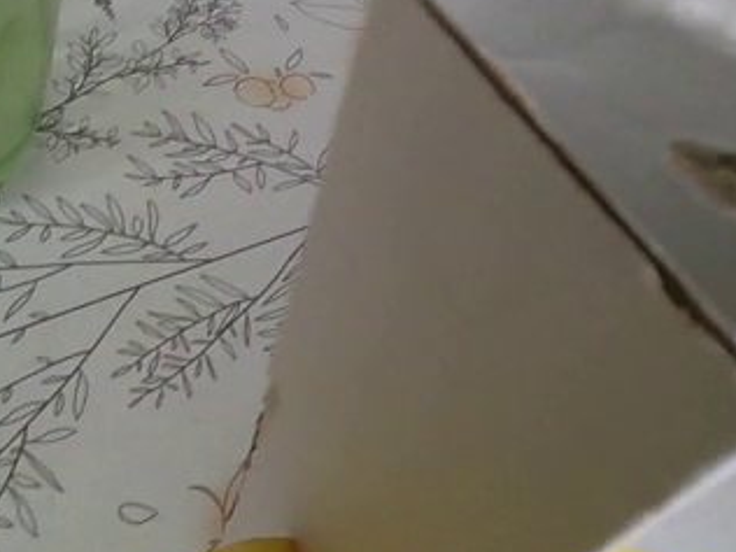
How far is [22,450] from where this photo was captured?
157 mm

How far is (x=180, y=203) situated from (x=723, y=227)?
0.157m

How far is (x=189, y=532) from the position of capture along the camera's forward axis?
15.5cm

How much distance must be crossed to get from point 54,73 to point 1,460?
91mm

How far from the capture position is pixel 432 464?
2.55 inches

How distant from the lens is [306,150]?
0.678 ft

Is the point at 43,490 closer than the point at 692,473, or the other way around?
the point at 692,473

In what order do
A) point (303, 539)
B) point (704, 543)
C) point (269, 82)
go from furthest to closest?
1. point (269, 82)
2. point (704, 543)
3. point (303, 539)

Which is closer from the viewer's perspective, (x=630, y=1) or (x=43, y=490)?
(x=630, y=1)

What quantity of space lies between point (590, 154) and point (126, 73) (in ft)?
0.586

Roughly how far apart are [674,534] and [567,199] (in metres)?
0.147

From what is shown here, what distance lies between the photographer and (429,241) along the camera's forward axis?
5.5 centimetres

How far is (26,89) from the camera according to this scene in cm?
16.8

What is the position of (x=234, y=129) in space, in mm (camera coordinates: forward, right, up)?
(205, -30, 33)

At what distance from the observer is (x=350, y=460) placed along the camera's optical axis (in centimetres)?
7.4

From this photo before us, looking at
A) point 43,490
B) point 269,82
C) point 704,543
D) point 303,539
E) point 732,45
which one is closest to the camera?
point 732,45

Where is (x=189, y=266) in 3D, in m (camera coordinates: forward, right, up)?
(0.183, -0.036, 0.002)

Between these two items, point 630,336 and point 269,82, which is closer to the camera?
point 630,336

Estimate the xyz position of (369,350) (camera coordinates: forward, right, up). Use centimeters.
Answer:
(6.5, 0.0, -0.5)

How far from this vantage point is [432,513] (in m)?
0.068

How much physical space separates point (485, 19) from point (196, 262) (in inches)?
5.68

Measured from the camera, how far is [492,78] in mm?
47
